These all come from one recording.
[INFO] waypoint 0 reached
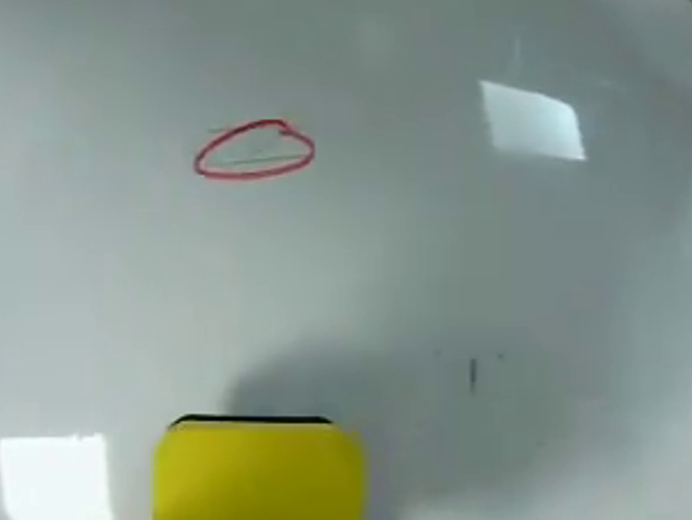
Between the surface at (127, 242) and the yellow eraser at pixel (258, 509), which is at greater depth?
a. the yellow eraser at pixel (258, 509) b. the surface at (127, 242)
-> b. the surface at (127, 242)
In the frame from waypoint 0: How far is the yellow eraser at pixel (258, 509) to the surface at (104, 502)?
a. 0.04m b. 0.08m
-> b. 0.08m
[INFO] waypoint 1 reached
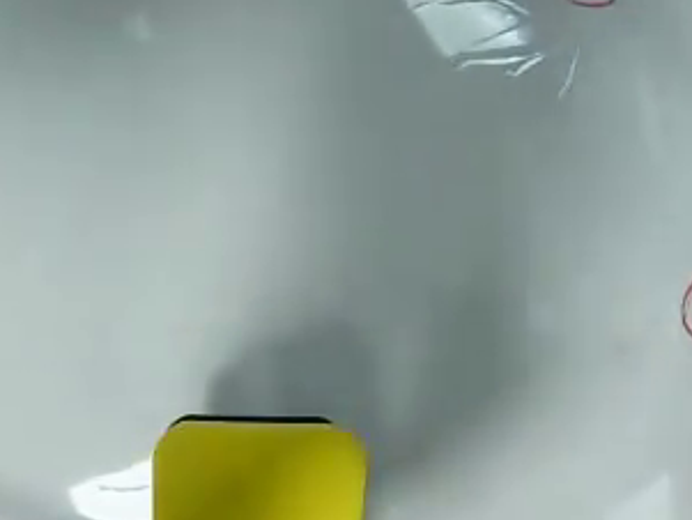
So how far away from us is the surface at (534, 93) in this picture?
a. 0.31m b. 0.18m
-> b. 0.18m
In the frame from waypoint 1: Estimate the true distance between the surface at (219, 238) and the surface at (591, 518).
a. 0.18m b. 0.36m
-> a. 0.18m
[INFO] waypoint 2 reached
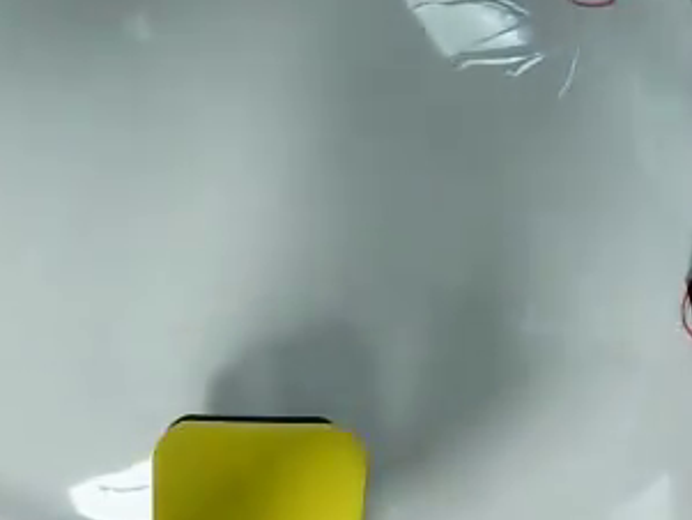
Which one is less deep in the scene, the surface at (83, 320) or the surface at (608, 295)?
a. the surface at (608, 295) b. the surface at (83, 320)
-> b. the surface at (83, 320)
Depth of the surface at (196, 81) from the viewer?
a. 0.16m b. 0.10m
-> a. 0.16m
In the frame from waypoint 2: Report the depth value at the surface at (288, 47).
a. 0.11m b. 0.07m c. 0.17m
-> c. 0.17m
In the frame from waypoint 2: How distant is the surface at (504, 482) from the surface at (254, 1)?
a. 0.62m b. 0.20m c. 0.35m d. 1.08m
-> b. 0.20m
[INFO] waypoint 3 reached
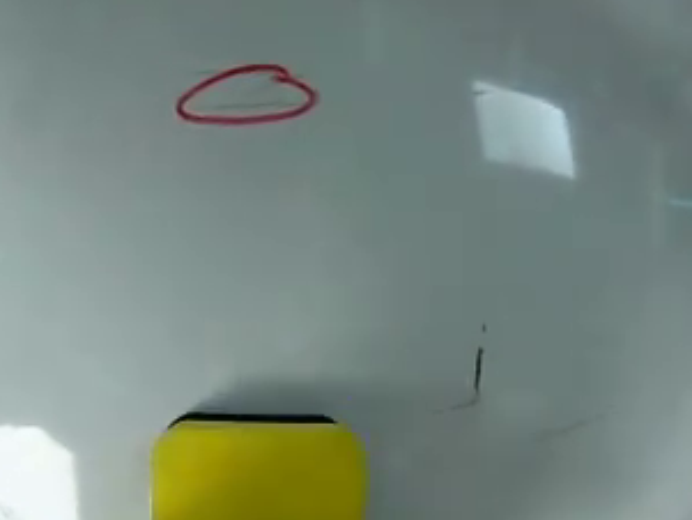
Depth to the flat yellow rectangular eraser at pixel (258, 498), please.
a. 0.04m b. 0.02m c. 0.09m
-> c. 0.09m
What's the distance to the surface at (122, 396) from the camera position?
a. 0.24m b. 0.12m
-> b. 0.12m
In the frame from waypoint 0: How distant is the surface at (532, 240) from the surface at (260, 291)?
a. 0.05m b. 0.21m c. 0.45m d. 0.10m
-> d. 0.10m
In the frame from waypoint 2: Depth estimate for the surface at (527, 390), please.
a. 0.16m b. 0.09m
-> a. 0.16m
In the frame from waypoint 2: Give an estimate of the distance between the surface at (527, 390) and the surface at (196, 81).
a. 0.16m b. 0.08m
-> a. 0.16m
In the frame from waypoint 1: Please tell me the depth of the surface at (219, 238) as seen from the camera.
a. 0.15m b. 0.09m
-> a. 0.15m
